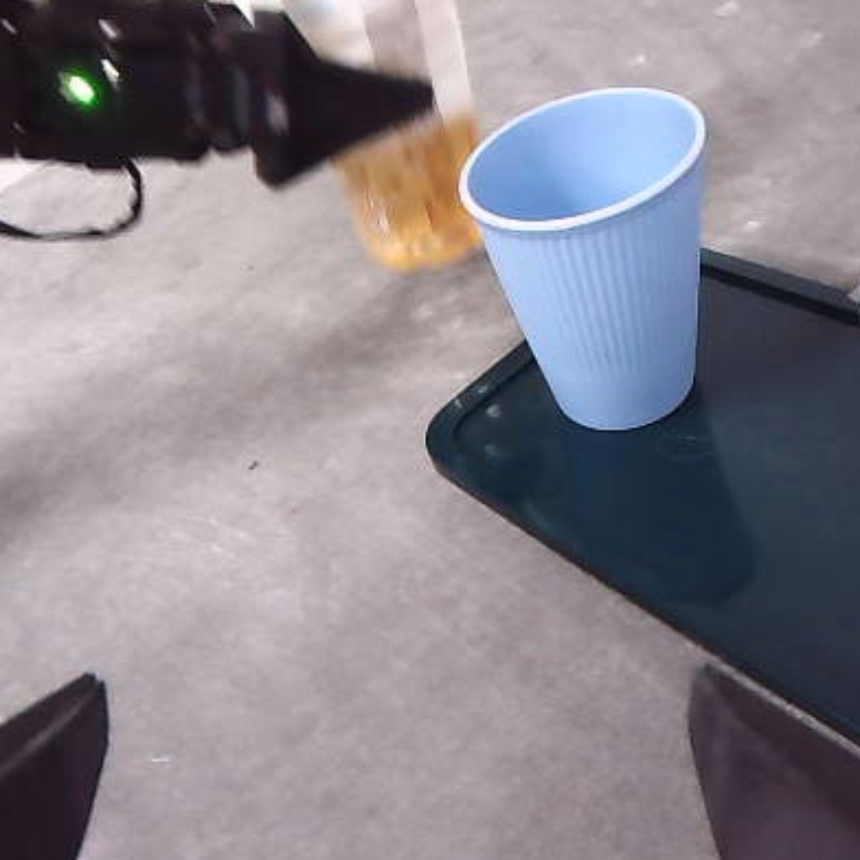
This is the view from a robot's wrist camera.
Is the blue cup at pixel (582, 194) inside a full-height crop that spans from the image's right edge to the gripper? Answer: yes
Sliding the tray at pixel (747, 514) straight sideways out of the frame, which way is the shorter trip, left or right? Answer: right
